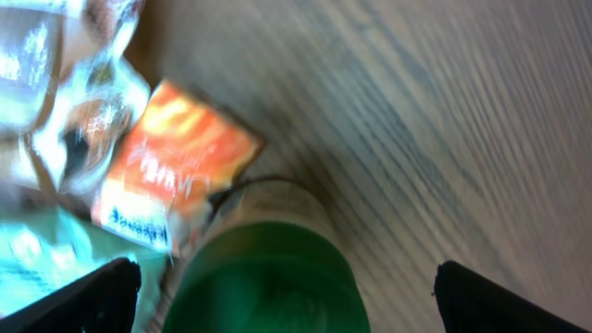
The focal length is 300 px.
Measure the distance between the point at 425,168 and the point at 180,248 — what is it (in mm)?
138

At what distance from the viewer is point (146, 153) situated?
5.26 inches

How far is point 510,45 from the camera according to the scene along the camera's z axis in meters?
0.159

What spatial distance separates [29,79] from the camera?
0.123 meters

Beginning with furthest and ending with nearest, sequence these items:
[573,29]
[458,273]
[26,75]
[573,29] → [26,75] → [458,273]

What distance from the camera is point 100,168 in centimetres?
13.6

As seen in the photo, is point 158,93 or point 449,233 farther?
point 449,233

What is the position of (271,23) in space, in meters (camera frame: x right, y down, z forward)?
(-0.011, -0.072, 0.152)

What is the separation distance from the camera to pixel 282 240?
0.317 ft

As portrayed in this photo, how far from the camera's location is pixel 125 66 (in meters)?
0.131

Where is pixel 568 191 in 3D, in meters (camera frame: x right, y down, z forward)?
(0.165, 0.015, 0.178)

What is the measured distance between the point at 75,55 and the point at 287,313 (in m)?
0.130

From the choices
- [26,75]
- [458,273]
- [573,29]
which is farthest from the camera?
[573,29]

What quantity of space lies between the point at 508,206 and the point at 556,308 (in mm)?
82

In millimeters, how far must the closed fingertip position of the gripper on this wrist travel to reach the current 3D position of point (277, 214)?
28

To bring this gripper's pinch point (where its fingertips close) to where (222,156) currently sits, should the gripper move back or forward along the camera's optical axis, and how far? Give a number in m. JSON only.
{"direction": "forward", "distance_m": 0.041}

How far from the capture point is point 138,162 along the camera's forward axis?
13.4 cm

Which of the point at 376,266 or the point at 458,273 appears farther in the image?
the point at 376,266

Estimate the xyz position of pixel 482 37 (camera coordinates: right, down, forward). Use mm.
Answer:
(100, -68, 158)

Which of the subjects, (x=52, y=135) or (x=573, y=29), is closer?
(x=52, y=135)

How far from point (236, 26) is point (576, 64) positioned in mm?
185

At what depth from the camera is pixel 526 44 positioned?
0.524ft

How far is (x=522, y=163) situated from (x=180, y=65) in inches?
7.83

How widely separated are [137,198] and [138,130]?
3.1 cm

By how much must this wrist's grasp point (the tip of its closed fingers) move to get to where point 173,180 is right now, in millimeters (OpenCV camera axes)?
(-54, -28, 40)

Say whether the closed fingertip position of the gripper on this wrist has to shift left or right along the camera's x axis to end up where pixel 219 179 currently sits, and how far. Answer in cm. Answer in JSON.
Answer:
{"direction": "left", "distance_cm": 3.4}

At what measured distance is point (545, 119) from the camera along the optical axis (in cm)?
16.9
